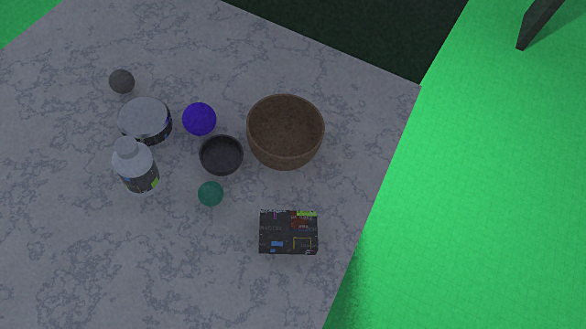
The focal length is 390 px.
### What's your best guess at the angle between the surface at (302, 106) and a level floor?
87°.

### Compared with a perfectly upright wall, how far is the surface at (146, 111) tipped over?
90°.

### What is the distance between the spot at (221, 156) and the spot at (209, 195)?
3.6 inches.

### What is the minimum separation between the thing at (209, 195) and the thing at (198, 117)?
3.5 inches.

